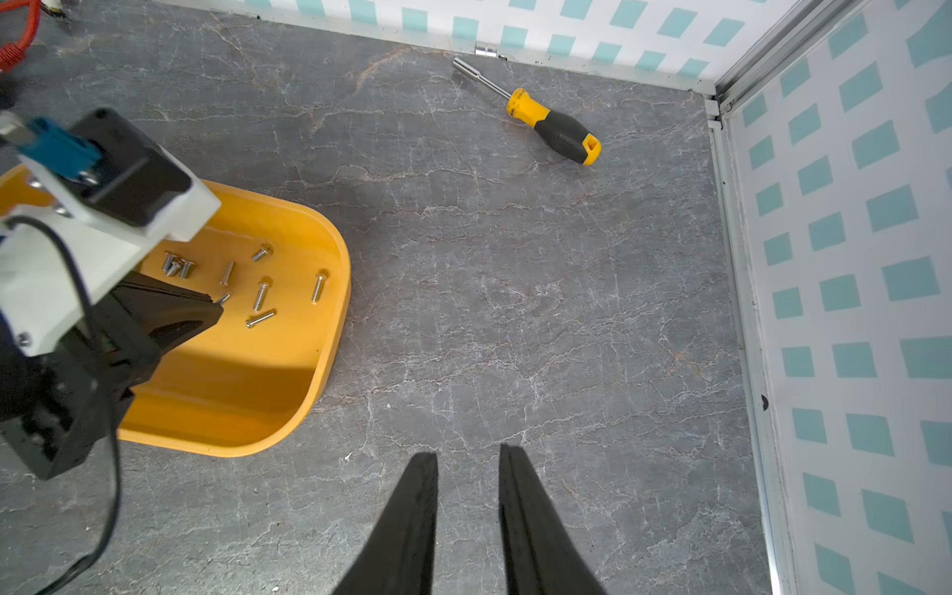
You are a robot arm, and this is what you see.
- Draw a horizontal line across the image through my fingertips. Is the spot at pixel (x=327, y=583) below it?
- Yes.
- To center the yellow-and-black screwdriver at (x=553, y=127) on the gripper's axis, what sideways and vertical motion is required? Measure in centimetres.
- You'd move 9 centimetres right and 7 centimetres up.
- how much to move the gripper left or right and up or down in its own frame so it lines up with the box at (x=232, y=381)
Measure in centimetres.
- Move 20 centimetres left and 10 centimetres down.
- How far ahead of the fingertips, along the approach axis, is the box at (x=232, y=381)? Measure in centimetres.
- Around 15 centimetres to go.
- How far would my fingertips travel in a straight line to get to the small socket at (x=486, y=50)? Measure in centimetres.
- 44 centimetres.
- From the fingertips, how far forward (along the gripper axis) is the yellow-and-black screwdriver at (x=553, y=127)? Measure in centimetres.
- About 33 centimetres.
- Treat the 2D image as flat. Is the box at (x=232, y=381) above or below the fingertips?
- The box at (x=232, y=381) appears above the fingertips in the 2D image.
